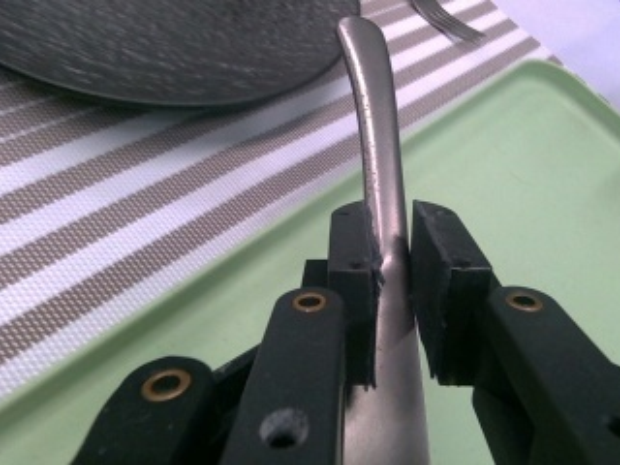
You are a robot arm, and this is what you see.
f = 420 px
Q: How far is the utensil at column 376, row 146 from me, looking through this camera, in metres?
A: About 0.117 m
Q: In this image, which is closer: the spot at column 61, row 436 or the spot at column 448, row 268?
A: The spot at column 448, row 268
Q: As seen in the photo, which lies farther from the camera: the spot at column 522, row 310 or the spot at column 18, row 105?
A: The spot at column 18, row 105
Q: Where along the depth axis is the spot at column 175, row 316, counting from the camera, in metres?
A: About 0.149 m
